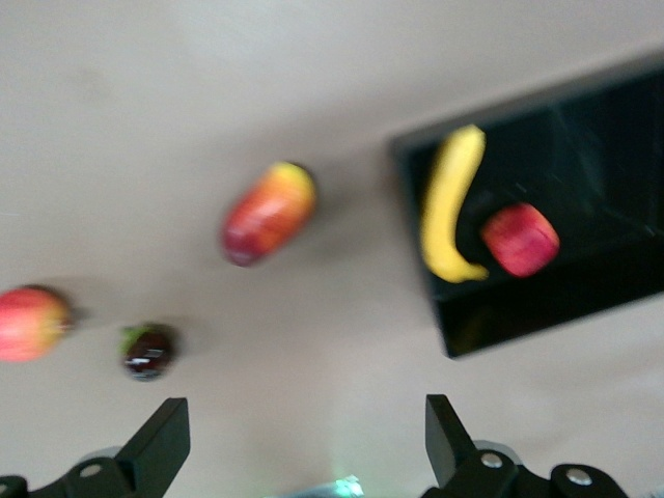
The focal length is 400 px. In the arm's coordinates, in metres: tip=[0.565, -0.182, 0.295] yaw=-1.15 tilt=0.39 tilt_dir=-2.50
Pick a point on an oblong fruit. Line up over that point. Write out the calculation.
Oblong fruit: at (269, 213)
Spot straight below the gripper: (299, 194)
Gap right in the picture ≈ -0.031 m
Gap up in the picture ≈ -0.013 m
Picture right, in the arm's axes = (cos(yaw), sin(yaw)) = (cos(-1.15), sin(-1.15)) = (0.408, -0.913)
Picture up, in the arm's axes = (-sin(yaw), cos(yaw)) = (0.913, 0.408)
Move = gap right × picture right + gap up × picture up = -0.031 × (0.408, -0.913) + (-0.013) × (0.913, 0.408) = (-0.025, 0.023) m
Goal = tip + move = (0.565, -0.182) + (-0.025, 0.023) = (0.540, -0.159) m
Length of the move = √((-0.025)² + 0.023²) = 0.034 m
Lined up before moving (within 0.02 m)? 0.034 ≥ 0.02, so no
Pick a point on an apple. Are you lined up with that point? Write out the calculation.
Apple: at (521, 239)
Spot straight below the gripper: (299, 194)
Gap right in the picture ≈ 0.243 m
Gap up in the picture ≈ -0.061 m
Picture right, in the arm's axes = (cos(yaw), sin(yaw)) = (cos(-1.15), sin(-1.15)) = (0.408, -0.913)
Picture up, in the arm's axes = (-sin(yaw), cos(yaw)) = (0.913, 0.408)
Move = gap right × picture right + gap up × picture up = 0.243 × (0.408, -0.913) + (-0.061) × (0.913, 0.408) = (0.043, -0.247) m
Goal = tip + move = (0.565, -0.182) + (0.043, -0.247) = (0.608, -0.429) m
Length of the move = √(0.043² + (-0.247)²) = 0.251 m
Lined up (within 0.02 m)? 0.251 ≥ 0.02, so no
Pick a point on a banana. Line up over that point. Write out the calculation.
Banana: at (449, 202)
Spot straight below the gripper: (299, 194)
Gap right in the picture ≈ 0.159 m
Gap up in the picture ≈ -0.017 m
Picture right, in the arm's axes = (cos(yaw), sin(yaw)) = (cos(-1.15), sin(-1.15)) = (0.408, -0.913)
Picture up, in the arm's axes = (-sin(yaw), cos(yaw)) = (0.913, 0.408)
Move = gap right × picture right + gap up × picture up = 0.159 × (0.408, -0.913) + (-0.017) × (0.913, 0.408) = (0.049, -0.152) m
Goal = tip + move = (0.565, -0.182) + (0.049, -0.152) = (0.614, -0.334) m
Length of the move = √(0.049² + (-0.152)²) = 0.160 m
Lined up before moving (within 0.02 m)? 0.160 ≥ 0.02, so no
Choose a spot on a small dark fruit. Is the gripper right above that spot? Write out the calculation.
Small dark fruit: at (148, 351)
Spot straight below the gripper: (299, 194)
Gap right in the picture ≈ -0.180 m
Gap up in the picture ≈ -0.170 m
Picture right, in the arm's axes = (cos(yaw), sin(yaw)) = (cos(-1.15), sin(-1.15)) = (0.408, -0.913)
Picture up, in the arm's axes = (-sin(yaw), cos(yaw)) = (0.913, 0.408)
Move = gap right × picture right + gap up × picture up = -0.180 × (0.408, -0.913) + (-0.170) × (0.913, 0.408) = (-0.229, 0.095) m
Goal = tip + move = (0.565, -0.182) + (-0.229, 0.095) = (0.336, -0.087) m
Length of the move = √((-0.229)² + 0.095²) = 0.248 m
Lined up (within 0.02 m)? 0.248 ≥ 0.02, so no
